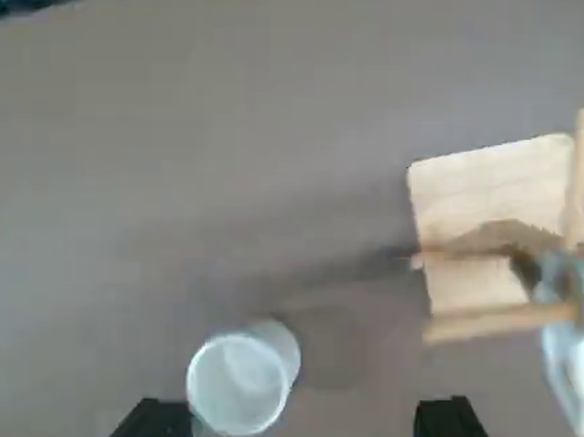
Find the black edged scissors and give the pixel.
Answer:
(576, 346)

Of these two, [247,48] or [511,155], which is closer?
[511,155]

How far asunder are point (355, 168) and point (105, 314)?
0.320m

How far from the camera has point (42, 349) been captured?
24.32 inches

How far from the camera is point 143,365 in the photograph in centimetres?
59.2

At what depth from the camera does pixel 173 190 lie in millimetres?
569

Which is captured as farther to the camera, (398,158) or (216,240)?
(216,240)

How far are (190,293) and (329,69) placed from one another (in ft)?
0.902

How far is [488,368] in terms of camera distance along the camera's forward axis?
0.510 m

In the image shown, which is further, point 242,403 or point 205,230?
point 205,230

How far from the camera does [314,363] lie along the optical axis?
549mm

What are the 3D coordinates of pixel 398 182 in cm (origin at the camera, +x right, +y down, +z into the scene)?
(10.6, -3.6, 51.8)

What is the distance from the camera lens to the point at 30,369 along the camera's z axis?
0.623m

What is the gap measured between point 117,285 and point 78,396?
0.468ft

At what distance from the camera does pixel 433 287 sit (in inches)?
20.07

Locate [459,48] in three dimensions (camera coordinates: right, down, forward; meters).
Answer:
(0.160, -0.163, 0.496)

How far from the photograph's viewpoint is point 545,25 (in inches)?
18.79

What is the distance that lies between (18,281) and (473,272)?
0.500 meters
